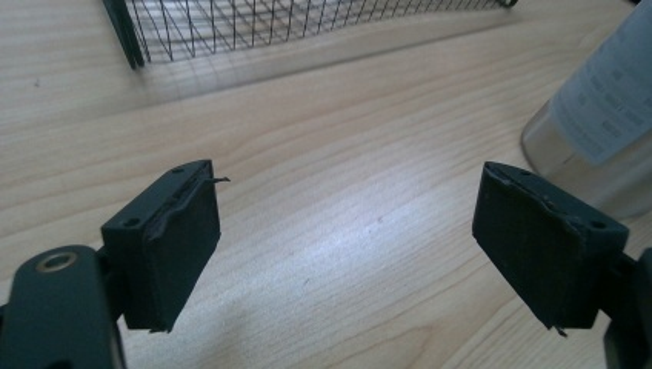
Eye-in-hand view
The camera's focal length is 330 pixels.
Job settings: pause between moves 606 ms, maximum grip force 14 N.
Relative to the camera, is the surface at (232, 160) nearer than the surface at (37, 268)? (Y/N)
N
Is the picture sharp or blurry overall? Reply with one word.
Blurry
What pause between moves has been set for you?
The pause between moves is set to 606 ms.
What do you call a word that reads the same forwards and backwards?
It is called a palindrome.
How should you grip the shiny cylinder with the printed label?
Close your jaws gently around its sides so you don't dent it or let it slip.
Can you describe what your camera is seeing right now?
Your two dark gripper fingers are open above a light wood-grain surface, with part of a dark wire mesh object at the top and a labelled metallic cylinder on the right.
